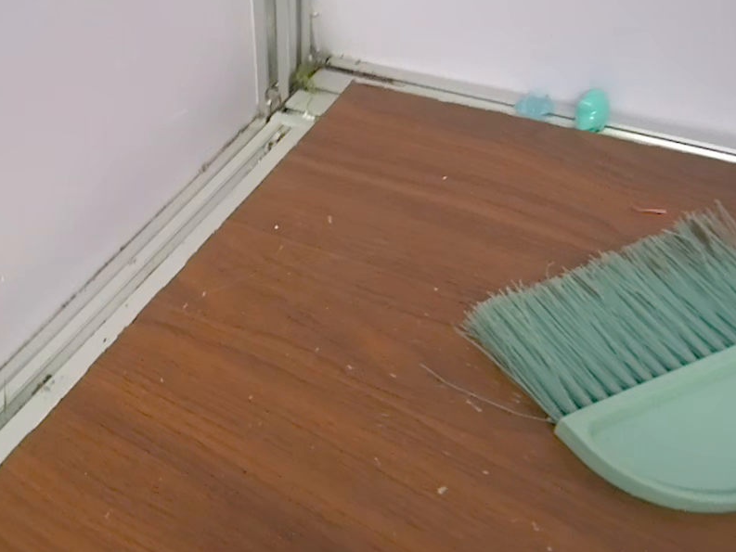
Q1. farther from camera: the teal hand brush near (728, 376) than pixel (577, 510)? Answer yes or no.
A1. yes

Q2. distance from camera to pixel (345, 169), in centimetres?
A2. approximately 40.3cm

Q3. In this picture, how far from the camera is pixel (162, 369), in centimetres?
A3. approximately 28.7cm

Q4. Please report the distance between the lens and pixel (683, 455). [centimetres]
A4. approximately 27.3cm

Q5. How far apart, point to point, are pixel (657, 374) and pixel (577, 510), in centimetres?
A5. approximately 6.9cm

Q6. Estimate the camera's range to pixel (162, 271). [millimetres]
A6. approximately 333mm

